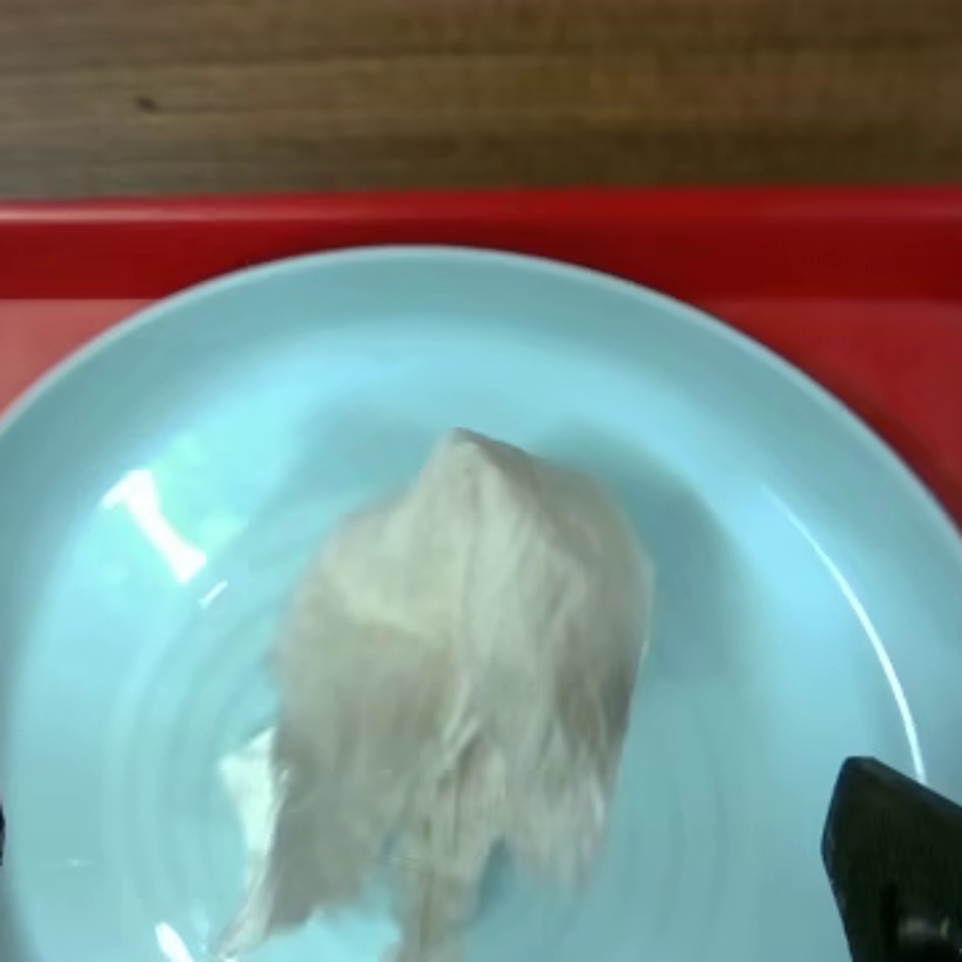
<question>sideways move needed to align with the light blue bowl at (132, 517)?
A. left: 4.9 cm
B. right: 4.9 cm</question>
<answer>A.</answer>
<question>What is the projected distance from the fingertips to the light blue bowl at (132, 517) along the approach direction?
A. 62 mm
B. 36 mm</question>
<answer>A.</answer>
